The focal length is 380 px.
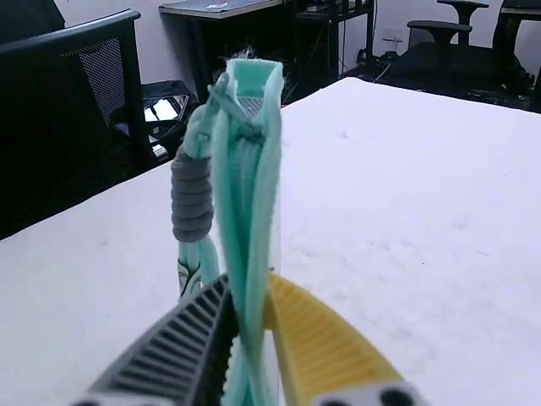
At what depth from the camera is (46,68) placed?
57.1cm

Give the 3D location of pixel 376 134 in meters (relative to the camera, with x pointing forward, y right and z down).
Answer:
(0.609, 0.168, -0.114)

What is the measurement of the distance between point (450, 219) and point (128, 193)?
41.7 centimetres

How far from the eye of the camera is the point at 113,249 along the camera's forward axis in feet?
1.457

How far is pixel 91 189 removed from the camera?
729mm

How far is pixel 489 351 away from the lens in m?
0.297

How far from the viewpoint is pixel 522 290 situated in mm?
336

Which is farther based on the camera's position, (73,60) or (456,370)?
(73,60)

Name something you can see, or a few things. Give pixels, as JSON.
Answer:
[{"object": "teal pouch", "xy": [245, 169]}]

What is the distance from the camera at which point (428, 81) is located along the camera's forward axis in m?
1.573

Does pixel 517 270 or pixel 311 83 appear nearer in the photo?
pixel 517 270

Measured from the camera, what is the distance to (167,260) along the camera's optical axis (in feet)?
1.390

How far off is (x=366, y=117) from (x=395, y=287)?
0.385 m

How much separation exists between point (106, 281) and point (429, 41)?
188.7cm

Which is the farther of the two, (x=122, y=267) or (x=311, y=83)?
(x=311, y=83)

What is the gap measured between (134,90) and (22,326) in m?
0.491

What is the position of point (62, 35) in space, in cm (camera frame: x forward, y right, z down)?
(58.7, -32.1, -26.0)

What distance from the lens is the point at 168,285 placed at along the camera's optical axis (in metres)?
0.394
